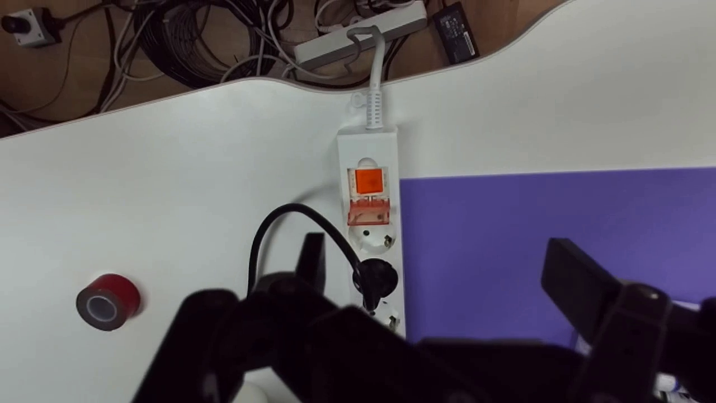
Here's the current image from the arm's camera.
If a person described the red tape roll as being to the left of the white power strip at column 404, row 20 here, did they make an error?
No
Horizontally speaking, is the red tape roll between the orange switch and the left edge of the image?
Yes
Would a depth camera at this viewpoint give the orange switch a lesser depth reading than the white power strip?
Yes
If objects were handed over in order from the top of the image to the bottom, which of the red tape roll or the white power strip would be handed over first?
The white power strip
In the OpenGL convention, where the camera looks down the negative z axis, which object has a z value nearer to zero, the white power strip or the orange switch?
The orange switch
